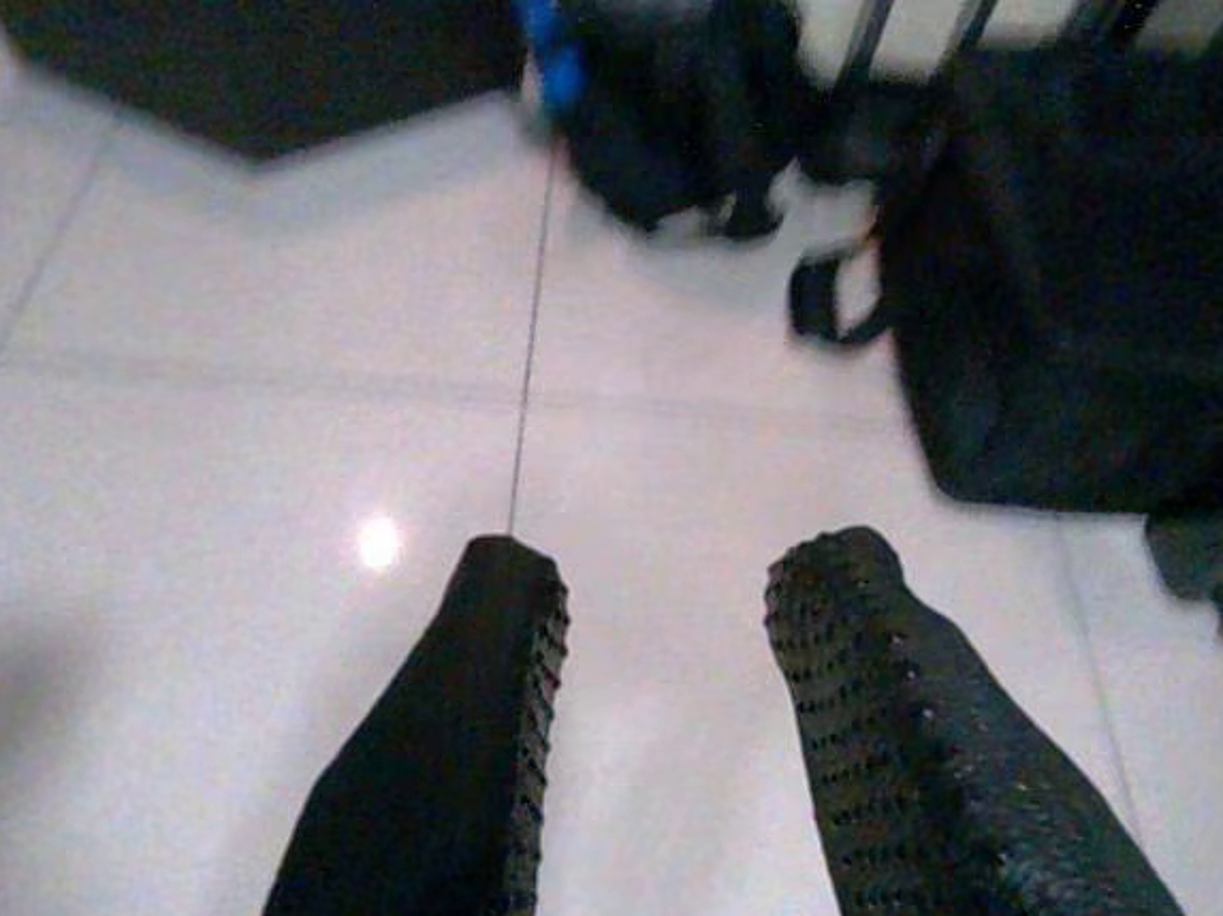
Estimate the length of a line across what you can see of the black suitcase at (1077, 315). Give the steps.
True size ~ 47.8 cm
Edges: (1077, 50), (1077, 509)
Apparent size = 509 - 50 = 459 px
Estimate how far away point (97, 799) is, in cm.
67.7
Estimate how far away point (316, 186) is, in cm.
102.6
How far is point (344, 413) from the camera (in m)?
0.88
